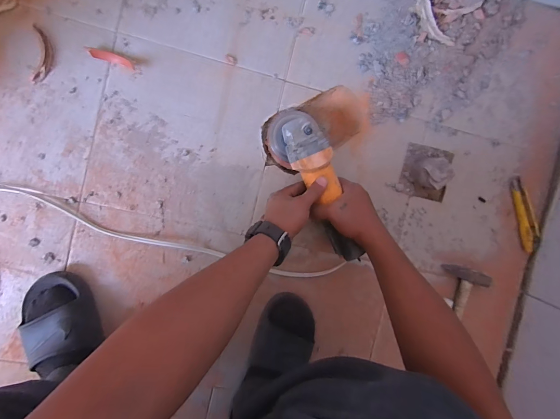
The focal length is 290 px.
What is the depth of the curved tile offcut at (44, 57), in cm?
47.8
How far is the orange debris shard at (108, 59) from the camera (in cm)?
49.1
